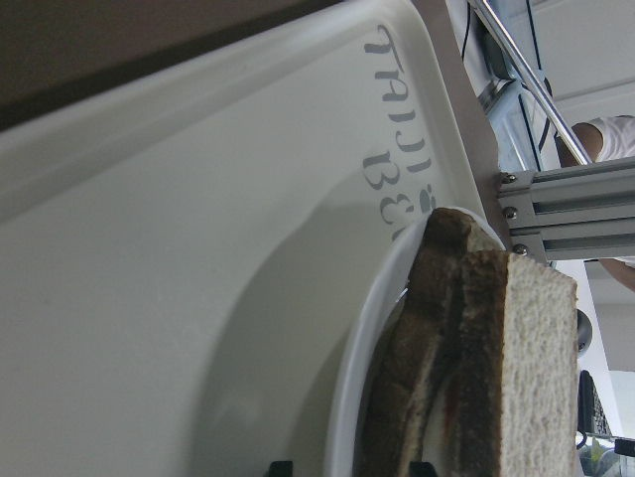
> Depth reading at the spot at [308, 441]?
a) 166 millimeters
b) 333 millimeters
a
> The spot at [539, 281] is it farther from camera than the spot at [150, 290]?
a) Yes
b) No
a
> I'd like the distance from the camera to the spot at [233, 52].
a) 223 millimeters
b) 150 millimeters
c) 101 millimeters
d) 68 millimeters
b
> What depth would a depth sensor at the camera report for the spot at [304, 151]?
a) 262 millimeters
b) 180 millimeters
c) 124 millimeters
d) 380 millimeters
b
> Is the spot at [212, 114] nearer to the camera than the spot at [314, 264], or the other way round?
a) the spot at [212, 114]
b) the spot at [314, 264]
a
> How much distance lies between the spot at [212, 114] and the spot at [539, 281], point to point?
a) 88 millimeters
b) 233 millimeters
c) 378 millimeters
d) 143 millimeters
d
